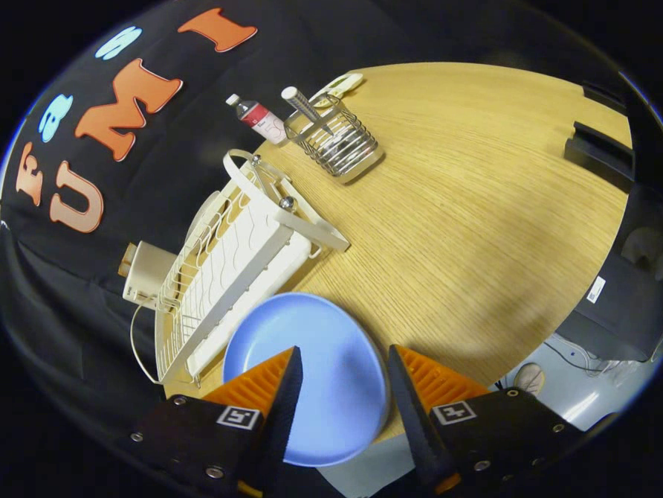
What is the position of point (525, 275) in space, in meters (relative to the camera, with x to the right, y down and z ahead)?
(0.127, 0.019, 0.122)

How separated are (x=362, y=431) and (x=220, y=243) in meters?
0.438

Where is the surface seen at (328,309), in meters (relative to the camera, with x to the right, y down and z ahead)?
(-0.003, 0.056, 0.192)

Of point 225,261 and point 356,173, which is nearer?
point 356,173

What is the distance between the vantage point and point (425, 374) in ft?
0.327

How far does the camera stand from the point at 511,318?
11.7 cm

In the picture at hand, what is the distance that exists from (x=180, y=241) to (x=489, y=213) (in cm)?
95.0

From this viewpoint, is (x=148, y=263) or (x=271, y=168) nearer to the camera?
(x=271, y=168)

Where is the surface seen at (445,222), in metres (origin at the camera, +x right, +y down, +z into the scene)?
(0.091, -0.024, 0.179)

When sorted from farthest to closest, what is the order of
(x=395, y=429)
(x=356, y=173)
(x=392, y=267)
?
(x=356, y=173) → (x=392, y=267) → (x=395, y=429)

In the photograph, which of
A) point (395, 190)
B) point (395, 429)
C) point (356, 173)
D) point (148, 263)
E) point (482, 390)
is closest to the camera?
point (482, 390)

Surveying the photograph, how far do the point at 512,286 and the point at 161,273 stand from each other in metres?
0.692

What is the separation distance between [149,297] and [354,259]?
0.588 metres

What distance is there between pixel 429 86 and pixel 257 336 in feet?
1.487

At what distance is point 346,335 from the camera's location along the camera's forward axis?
6.96 inches

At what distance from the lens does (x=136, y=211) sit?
64.8 cm

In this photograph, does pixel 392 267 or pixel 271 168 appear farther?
pixel 271 168

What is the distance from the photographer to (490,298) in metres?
0.133

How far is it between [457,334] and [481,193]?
127 mm

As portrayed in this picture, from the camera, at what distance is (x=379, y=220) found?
0.735 feet

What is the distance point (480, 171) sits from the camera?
0.565 ft

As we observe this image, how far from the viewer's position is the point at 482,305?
0.134m

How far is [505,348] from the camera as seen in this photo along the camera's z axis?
11.1 cm
